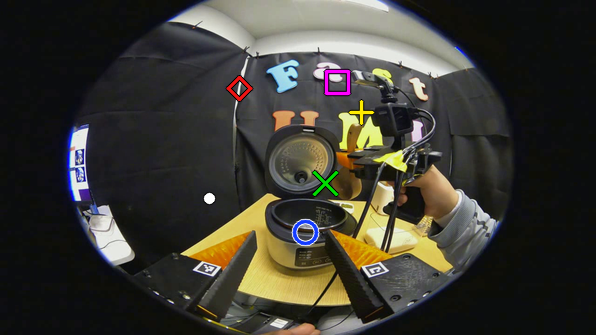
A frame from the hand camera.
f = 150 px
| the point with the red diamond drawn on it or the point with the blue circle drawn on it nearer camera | point with the blue circle drawn on it |
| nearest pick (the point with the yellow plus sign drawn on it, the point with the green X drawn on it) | point with the green X drawn on it |
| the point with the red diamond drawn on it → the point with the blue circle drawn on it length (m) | 1.235 |
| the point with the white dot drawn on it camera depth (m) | 0.853 |
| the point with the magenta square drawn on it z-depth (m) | 0.925 |
